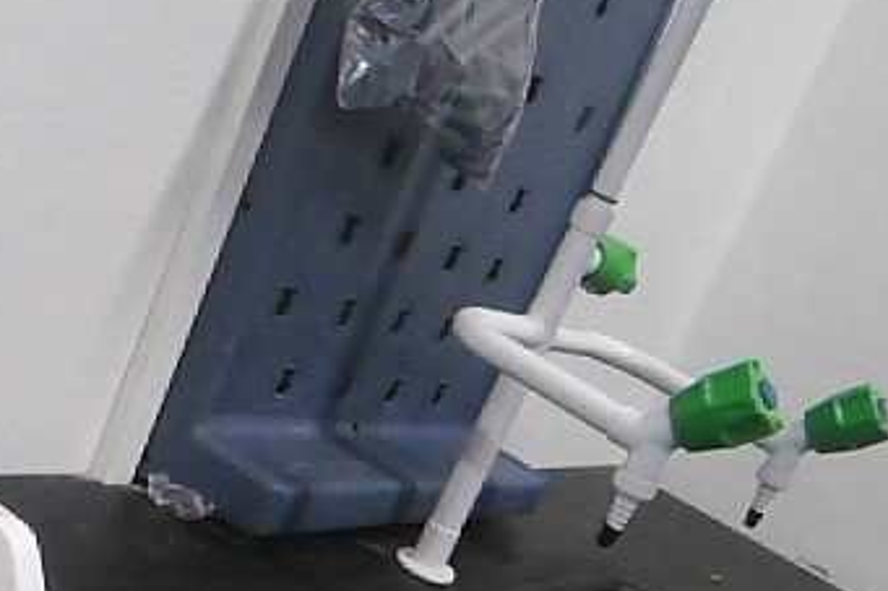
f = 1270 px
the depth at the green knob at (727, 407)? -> 654 mm or so.
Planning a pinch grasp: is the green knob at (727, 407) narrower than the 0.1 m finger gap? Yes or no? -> Yes
